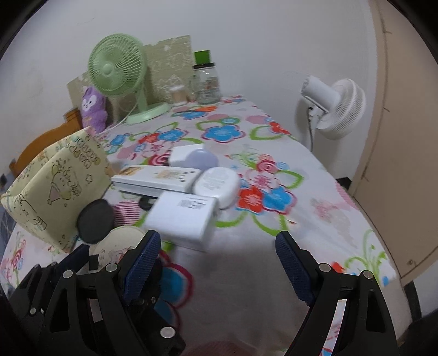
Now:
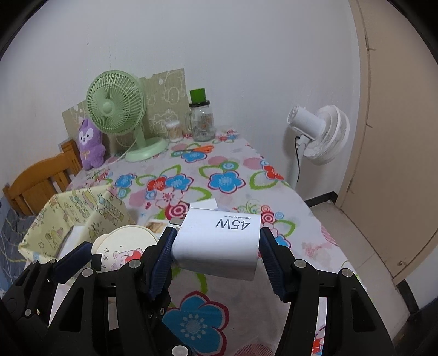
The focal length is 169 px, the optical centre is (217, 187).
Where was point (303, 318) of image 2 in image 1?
on the gripper
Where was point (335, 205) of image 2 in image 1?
[348, 192]
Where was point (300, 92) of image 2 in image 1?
[314, 65]
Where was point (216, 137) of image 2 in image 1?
[221, 100]
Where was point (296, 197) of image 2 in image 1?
[304, 149]
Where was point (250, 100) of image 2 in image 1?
[260, 68]
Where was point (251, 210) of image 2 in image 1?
[247, 158]
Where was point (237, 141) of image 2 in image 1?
[242, 103]
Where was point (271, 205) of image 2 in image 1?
[272, 155]
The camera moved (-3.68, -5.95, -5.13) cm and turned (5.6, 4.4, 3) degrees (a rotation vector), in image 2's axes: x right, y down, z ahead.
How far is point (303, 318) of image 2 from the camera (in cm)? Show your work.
Same point in image 1: it moves with the camera, so can't triangulate
Depth ≈ 4.0 cm
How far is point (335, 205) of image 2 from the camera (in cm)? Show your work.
Same point in image 1: (348, 192)
Lens distortion: too large to triangulate
Depth ≈ 116.1 cm
